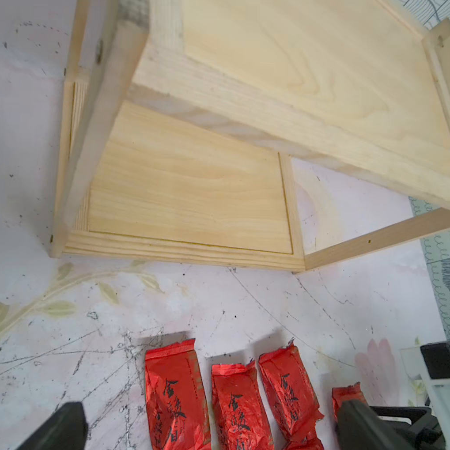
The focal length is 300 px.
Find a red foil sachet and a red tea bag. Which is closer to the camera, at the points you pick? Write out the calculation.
Red foil sachet: at (292, 397), depth ~ 33.1 cm
Red tea bag: at (177, 412), depth ~ 26.1 cm
Compare the depths: 26.1 < 33.1
Closer: red tea bag
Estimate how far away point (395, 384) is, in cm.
47.2
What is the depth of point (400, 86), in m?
0.221
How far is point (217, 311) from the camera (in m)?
0.337
